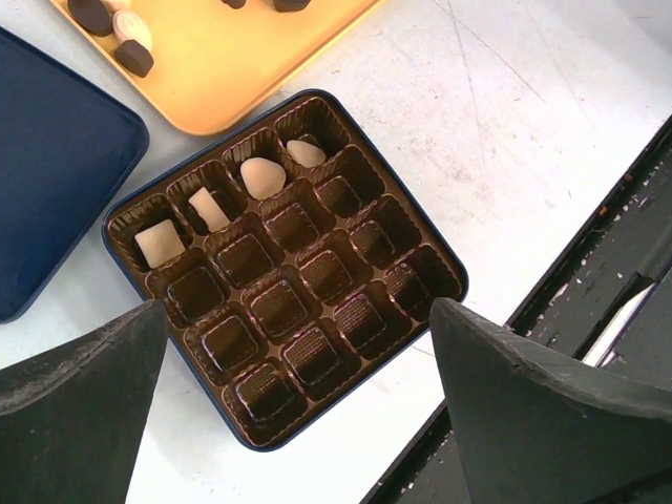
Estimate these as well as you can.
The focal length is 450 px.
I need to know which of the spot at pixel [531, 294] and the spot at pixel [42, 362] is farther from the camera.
the spot at pixel [531, 294]
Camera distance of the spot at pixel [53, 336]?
0.305 meters
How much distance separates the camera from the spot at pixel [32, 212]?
0.316 meters
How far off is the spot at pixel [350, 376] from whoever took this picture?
0.291 meters
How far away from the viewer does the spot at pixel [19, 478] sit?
0.068 meters
